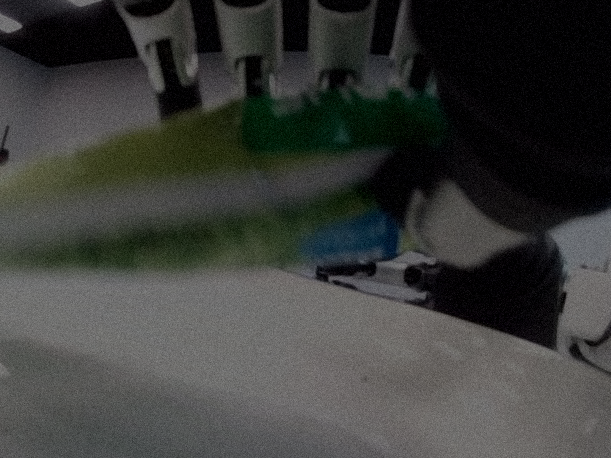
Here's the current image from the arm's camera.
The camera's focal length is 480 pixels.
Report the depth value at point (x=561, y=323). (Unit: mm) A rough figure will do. Around 166 millimeters.
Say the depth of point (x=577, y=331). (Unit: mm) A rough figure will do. Around 161 millimeters.
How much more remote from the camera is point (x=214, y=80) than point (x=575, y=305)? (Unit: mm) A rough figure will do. Around 4065 millimeters.
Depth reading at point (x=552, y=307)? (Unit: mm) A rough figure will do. Around 183 millimeters.
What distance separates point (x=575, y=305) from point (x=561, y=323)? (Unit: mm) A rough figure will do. Around 9 millimeters.
